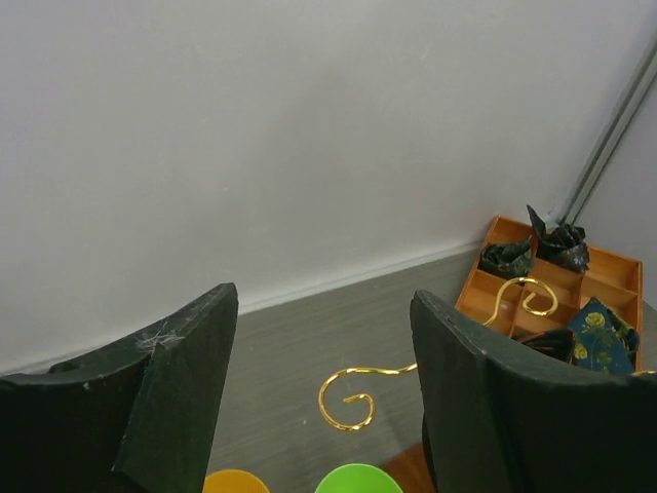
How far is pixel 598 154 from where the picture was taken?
768 millimetres

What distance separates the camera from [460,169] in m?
0.681

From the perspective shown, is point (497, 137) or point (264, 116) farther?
point (497, 137)

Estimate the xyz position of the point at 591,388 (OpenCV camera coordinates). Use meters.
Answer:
(0.031, 0.017, 0.047)

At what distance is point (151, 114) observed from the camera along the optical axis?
1.480 feet

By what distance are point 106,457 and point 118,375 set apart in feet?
0.043

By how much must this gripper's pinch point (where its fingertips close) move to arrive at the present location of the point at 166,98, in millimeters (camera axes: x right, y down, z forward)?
(-179, -185, 296)

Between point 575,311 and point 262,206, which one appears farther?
point 575,311

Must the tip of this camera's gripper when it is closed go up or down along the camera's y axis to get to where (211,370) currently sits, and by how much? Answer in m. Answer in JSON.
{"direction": "down", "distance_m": 0.018}

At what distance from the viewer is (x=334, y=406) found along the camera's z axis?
22.23 inches

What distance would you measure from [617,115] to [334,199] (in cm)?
54.5

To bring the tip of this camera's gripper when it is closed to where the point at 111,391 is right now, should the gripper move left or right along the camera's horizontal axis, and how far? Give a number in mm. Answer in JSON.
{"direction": "left", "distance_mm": 32}

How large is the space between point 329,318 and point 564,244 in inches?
17.09

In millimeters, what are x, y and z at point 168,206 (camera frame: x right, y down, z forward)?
(-213, -55, 533)

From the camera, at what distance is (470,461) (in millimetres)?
86

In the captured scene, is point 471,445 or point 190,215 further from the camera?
point 190,215

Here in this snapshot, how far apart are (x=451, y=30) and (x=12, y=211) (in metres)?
0.579

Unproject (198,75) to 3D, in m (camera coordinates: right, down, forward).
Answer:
(-0.144, -0.192, 0.443)

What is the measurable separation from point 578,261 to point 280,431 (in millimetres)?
551

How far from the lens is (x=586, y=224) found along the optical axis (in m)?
0.850

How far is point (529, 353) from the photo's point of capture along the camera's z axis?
0.281ft

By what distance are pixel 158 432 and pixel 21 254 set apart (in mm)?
550

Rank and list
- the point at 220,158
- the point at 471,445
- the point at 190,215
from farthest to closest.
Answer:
the point at 190,215 > the point at 220,158 > the point at 471,445

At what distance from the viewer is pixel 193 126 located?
1.566ft

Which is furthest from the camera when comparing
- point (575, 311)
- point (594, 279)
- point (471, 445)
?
point (594, 279)

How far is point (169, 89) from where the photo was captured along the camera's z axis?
0.442 meters

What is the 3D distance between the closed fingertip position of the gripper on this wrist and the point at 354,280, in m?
0.593
